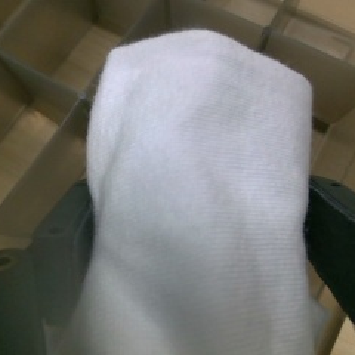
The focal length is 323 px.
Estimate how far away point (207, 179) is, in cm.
7.0
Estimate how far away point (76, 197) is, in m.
0.086
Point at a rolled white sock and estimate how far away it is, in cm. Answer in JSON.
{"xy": [198, 184], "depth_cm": 7.0}
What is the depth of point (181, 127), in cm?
7.2
